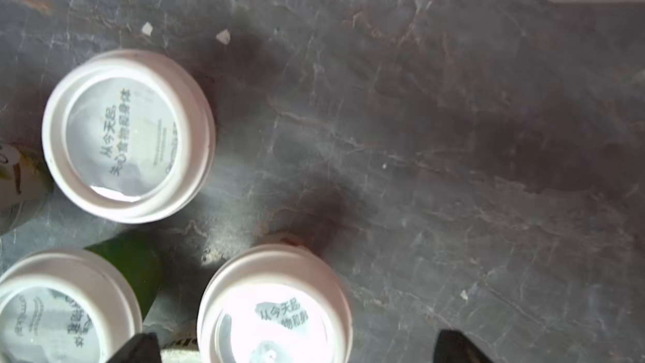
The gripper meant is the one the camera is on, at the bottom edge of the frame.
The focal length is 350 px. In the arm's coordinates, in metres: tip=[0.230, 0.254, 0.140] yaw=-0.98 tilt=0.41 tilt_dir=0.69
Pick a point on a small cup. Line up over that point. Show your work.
Small cup: pixel (275, 313)
Spot straight below the gripper: (299, 271)
Offset right in the picture ≈ -0.011 m
Offset up in the picture ≈ -0.018 m
Picture right, in the arm's axes = (cos(yaw), sin(yaw)) = (cos(-0.98), sin(-0.98)) = (0.557, -0.830)
Picture up, in the arm's axes = (-sin(yaw), cos(yaw)) = (0.830, 0.557)
Move = offset right × picture right + offset up × picture up = -0.011 × (0.557, -0.830) + (-0.018) × (0.830, 0.557) = (-0.021, -0.001) m
Target = tip + move = (0.230, 0.254) + (-0.021, -0.001) = (0.209, 0.253) m
Distance to move = √((-0.021)² + (-0.001)²) = 0.021 m
Lined up before moving (within 0.02 m)? 0.021 ≥ 0.02, so no
